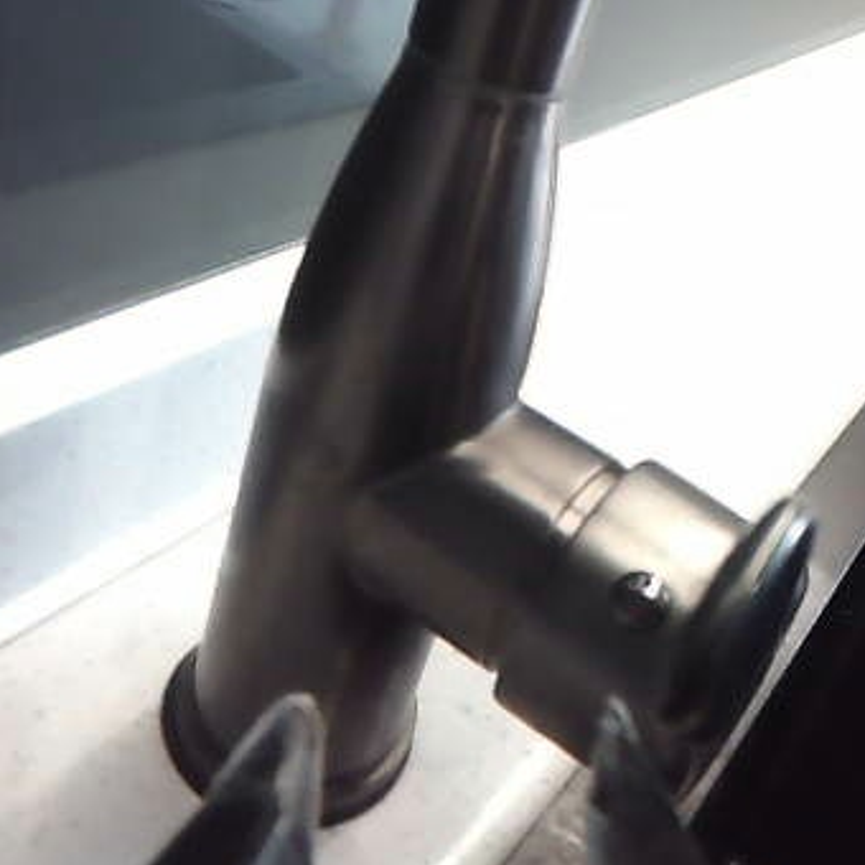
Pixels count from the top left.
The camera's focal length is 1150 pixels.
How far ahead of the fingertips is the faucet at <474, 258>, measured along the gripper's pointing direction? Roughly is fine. 8 centimeters
